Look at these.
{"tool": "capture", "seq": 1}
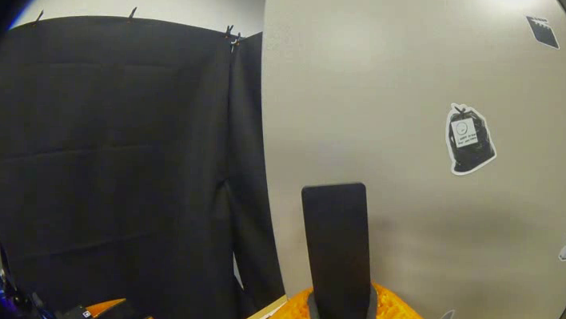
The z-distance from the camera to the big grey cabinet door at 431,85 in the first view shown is 123 mm.
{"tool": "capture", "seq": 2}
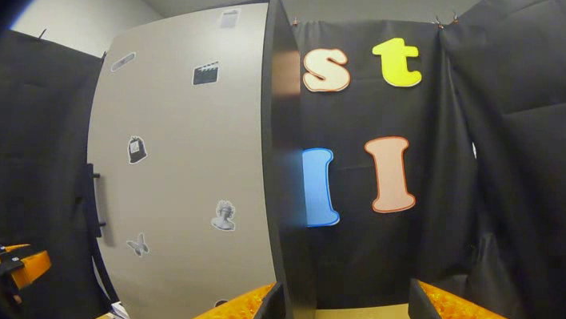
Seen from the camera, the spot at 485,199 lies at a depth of 623 mm.
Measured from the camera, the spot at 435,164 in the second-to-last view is 121 mm away.
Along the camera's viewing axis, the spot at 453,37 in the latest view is 738 mm out.
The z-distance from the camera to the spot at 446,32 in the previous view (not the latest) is 117 mm.
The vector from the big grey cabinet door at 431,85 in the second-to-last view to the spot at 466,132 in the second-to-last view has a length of 37 mm.
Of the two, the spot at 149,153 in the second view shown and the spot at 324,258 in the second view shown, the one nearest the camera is the spot at 149,153 in the second view shown.
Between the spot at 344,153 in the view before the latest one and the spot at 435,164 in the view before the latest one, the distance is 53 mm.
